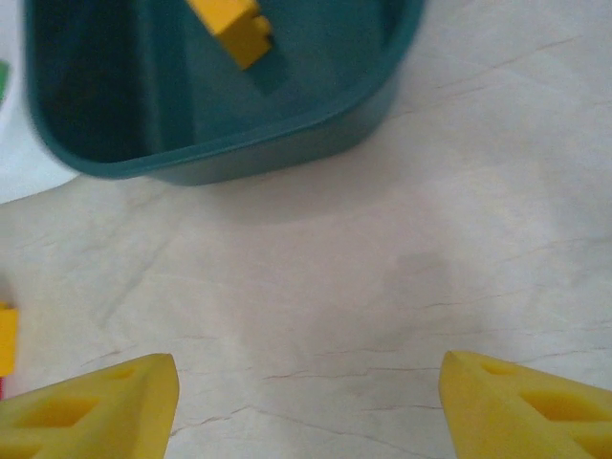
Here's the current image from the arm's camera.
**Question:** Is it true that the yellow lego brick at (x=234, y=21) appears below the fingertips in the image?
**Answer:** no

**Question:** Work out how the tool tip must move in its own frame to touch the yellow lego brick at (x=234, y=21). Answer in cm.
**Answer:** 3.3 centimeters to the left, 8.3 centimeters up and 12.8 centimeters forward

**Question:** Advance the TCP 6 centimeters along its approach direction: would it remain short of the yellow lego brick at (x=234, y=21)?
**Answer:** yes

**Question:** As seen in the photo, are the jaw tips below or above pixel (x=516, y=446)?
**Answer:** above

